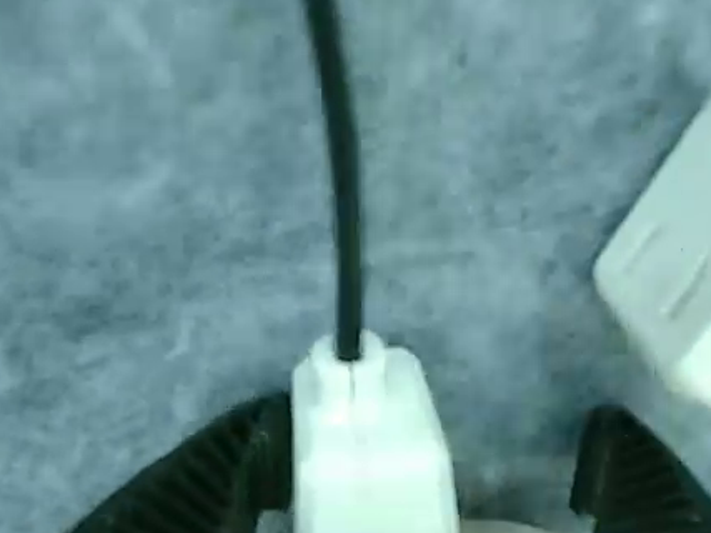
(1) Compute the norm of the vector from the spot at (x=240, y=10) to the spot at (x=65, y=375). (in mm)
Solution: Somewhere around 65mm.
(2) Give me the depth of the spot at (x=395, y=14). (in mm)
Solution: It's about 98mm away.
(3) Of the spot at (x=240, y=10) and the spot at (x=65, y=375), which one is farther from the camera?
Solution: It's the spot at (x=65, y=375).
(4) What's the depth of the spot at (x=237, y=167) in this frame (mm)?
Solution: 107mm.
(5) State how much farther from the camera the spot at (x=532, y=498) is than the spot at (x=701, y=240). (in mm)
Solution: It's 38mm deeper.
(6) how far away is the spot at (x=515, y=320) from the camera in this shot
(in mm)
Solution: That's 119mm.
